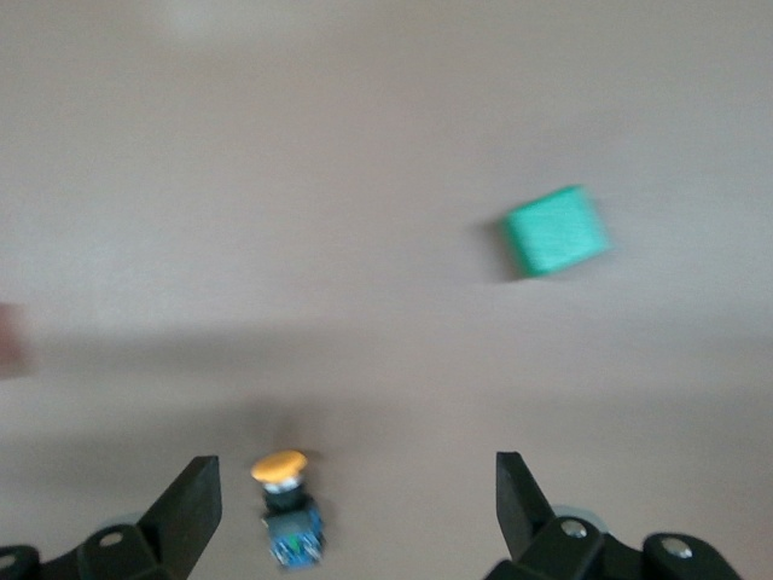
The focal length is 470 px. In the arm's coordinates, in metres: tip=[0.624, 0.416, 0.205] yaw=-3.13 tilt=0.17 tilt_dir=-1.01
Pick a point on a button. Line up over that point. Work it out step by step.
Button: at (288, 508)
Going straight down, the gripper lands at: (396, 376)
Error right in the image ≈ -0.082 m
Error up in the image ≈ -0.096 m
Image right, in the arm's axes = (cos(yaw), sin(yaw)) = (cos(-3.13), sin(-3.13)) = (-1.000, -0.012)
Image up, in the arm's axes = (-sin(yaw), cos(yaw)) = (0.012, -1.000)
Move = error right · image right + error up · image up = -0.082 · (-1.000, -0.012) + (-0.096) · (0.012, -1.000) = (0.081, 0.097) m
New position = tip + move = (0.624, 0.416) + (0.081, 0.097) = (0.705, 0.513) m
Length of the move = √(0.081² + 0.097²) = 0.126 m
Lined up to begin with (within 0.02 m)? 0.126 ≥ 0.02, so no
